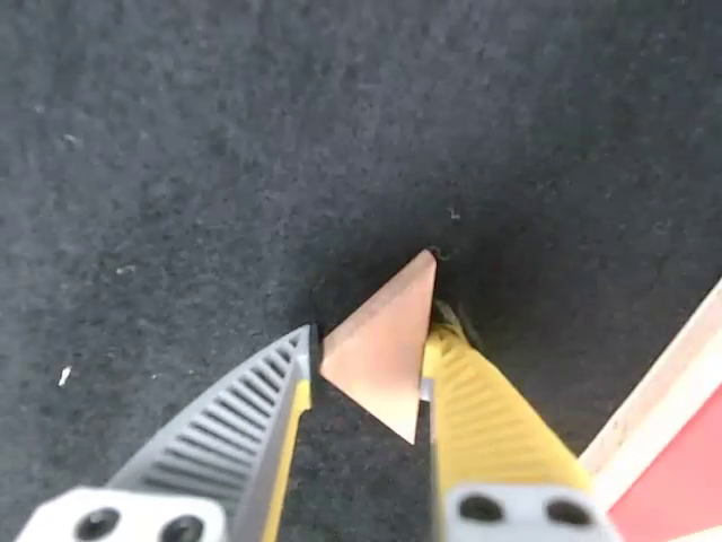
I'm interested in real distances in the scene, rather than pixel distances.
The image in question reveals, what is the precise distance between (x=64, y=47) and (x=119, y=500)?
73 mm

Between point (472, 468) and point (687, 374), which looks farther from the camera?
point (687, 374)

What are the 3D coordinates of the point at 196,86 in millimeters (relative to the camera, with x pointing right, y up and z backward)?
(-26, 31, -90)

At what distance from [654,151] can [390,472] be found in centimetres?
9.1

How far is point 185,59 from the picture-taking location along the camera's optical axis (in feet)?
0.29

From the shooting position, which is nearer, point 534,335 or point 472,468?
point 472,468

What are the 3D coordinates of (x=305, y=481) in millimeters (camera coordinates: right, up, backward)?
(-11, -53, -127)

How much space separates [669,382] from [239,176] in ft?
0.35

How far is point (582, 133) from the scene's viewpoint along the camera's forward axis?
0.317 ft

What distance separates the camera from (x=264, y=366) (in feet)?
0.35

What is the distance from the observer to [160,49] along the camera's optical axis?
88 millimetres

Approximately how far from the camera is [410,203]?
3.96 inches

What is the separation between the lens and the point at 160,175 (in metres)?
0.09

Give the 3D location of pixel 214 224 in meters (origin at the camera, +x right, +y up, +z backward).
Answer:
(-0.025, 0.008, -0.097)

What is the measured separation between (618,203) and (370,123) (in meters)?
0.05

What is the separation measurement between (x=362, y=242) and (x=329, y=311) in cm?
1.7

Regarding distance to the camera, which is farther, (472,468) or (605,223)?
(605,223)

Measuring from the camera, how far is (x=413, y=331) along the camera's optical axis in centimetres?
10.6

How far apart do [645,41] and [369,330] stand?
2.88 inches

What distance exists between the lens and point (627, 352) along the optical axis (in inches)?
4.65

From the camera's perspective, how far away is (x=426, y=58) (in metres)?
0.09
